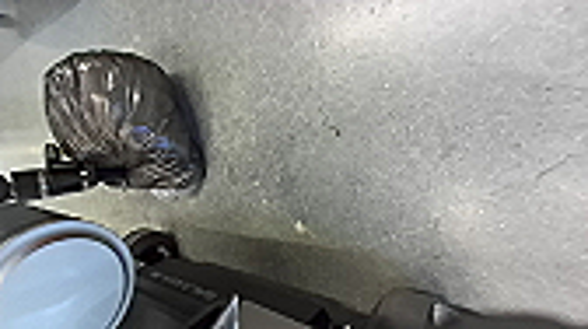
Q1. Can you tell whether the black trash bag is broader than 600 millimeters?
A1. no

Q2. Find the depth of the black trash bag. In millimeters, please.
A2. around 552 millimeters

